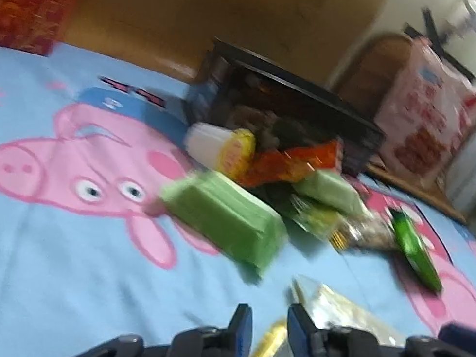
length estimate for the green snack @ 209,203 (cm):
8.0
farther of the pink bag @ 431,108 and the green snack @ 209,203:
pink bag
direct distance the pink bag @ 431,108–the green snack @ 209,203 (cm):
46.5
